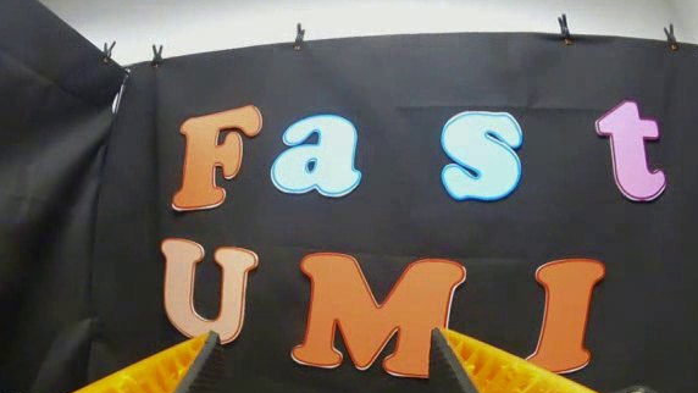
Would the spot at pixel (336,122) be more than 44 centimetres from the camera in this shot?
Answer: Yep
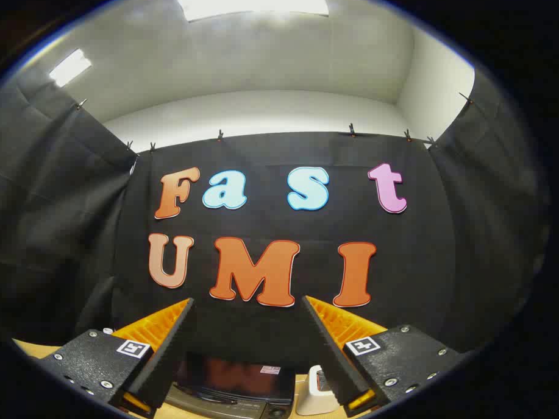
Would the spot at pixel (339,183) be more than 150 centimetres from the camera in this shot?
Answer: Nope
